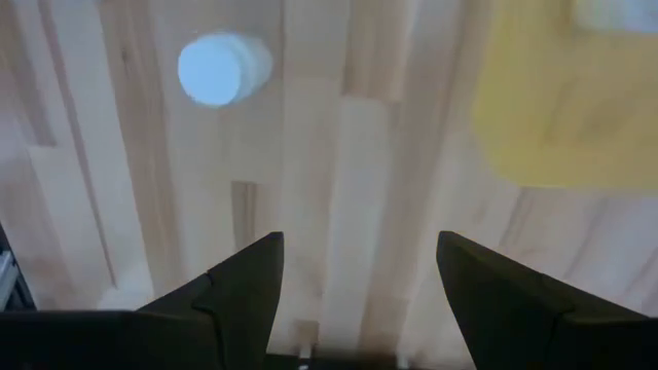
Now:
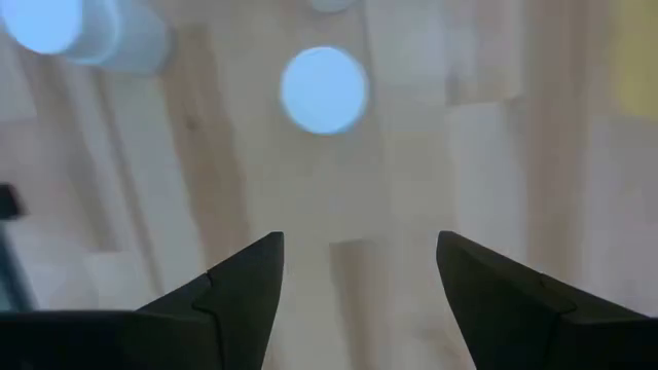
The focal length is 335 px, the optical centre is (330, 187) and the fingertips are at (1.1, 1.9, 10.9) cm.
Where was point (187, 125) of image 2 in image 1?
[121, 56]
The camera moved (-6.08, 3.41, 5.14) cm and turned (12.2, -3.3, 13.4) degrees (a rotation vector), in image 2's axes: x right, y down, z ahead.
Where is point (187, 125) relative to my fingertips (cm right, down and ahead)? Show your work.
Same point in image 1: (121, 56)
Lens distortion: small
With the camera's turn undone = (121, 56) rotated by (-12.2, 3.3, -13.4) degrees = (140, 180)
Shift in y = 180 - 125 = 55 px
Pixels from centre = 180 - 187 = -7 px
Depth = (focal length * move down - pixels from centre * move ahead) / shift = (335 * 3.41 - (-7) * 5.14) / 55 = (1142.35 - (-35.98)) / 55 = 1178.33 / 55 = 21.4 cm
Right of the camera = (x - centre x) * depth / focal length = (187 - 330) * 21.4 / 335 = -9.1 cm
Down from the camera = (y - centre y) * depth / focal length = (125 - 187) * 21.4 / 335 = -4.0 cm
From the fingertips = (right, down, depth) - fingertips = (-9.1, -4.0, 21.4) - (1.1, 1.9, 10.9) = (-10.2, -5.9, 10.5) cm
Would closing now pinch that exact spot? no
